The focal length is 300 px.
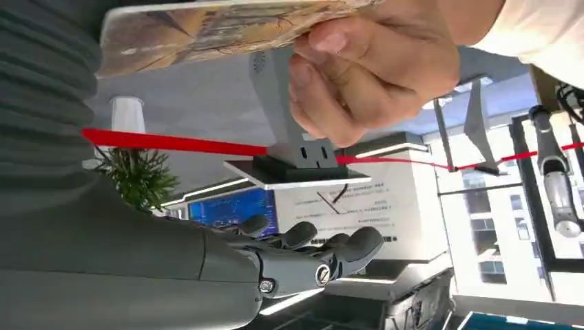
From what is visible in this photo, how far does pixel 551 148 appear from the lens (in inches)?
51.89

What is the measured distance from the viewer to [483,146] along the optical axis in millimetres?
2814

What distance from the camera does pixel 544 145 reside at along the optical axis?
4.378 feet
